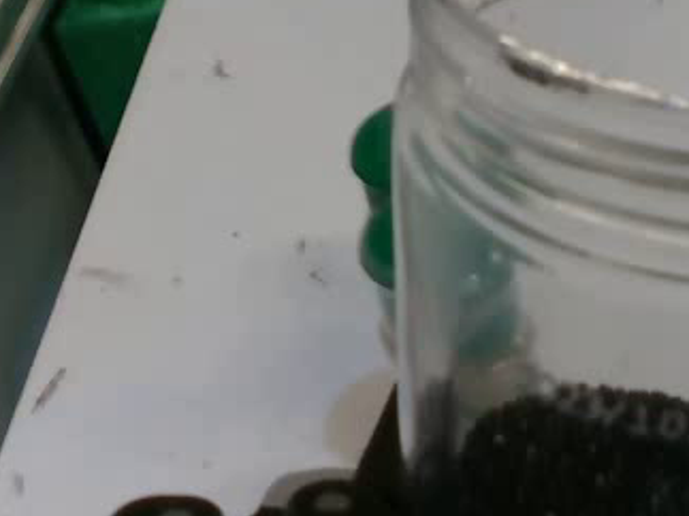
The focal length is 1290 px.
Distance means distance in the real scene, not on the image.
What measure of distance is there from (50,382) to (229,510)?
0.09m

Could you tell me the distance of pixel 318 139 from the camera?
0.50m

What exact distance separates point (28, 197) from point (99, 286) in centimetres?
44.7

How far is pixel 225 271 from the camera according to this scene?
45.9 centimetres

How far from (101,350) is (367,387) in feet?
0.33

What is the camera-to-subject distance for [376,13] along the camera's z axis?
56.4 centimetres

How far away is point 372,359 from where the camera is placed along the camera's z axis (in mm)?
412

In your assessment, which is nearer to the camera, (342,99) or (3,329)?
(342,99)

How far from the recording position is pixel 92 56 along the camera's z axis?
81.8 centimetres

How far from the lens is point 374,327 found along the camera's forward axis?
421 millimetres

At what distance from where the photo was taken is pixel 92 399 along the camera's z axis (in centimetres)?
42.7

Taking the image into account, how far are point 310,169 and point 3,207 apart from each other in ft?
1.38

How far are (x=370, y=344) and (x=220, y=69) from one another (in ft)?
0.62

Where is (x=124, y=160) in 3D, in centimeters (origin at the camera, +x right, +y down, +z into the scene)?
(-8.9, -3.9, 52.2)

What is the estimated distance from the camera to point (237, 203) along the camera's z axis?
1.597 feet

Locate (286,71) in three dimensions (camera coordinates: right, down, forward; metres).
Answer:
(-0.025, -0.080, 0.545)

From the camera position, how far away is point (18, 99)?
88.8cm

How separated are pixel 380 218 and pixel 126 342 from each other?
17.0cm

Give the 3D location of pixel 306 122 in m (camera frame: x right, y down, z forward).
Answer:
(-0.015, -0.055, 0.516)
